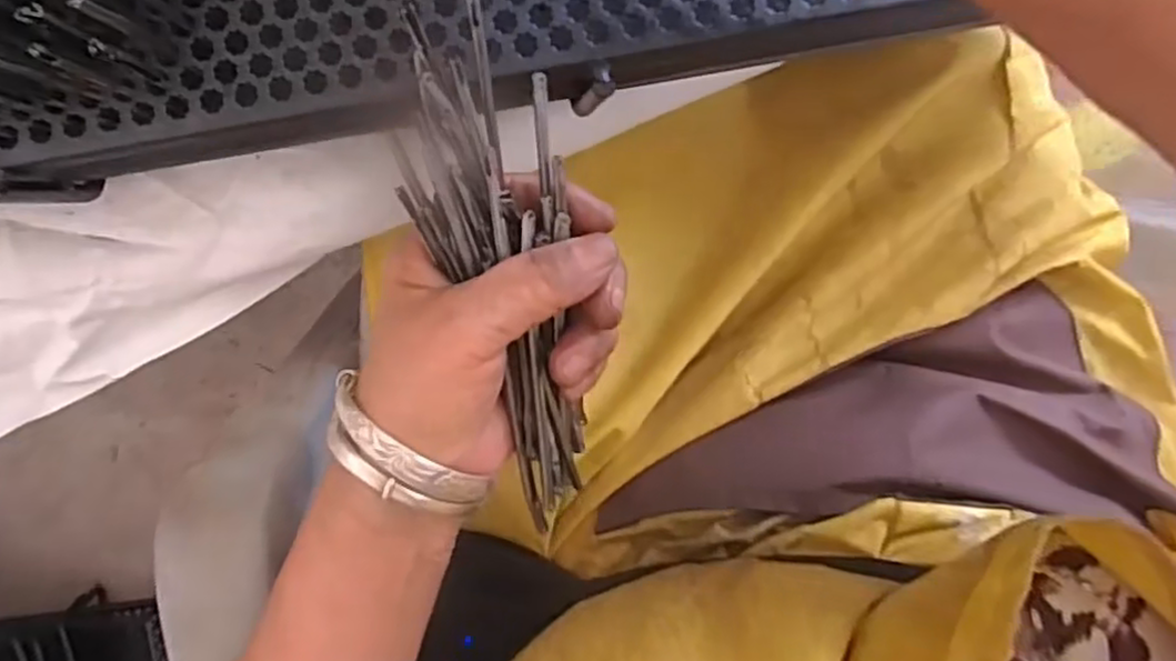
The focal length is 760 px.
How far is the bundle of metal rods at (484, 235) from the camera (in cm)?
26.1
